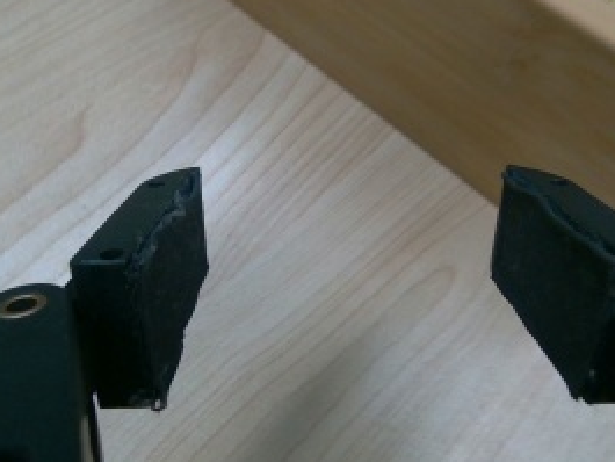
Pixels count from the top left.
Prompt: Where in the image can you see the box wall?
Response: (525, 66)

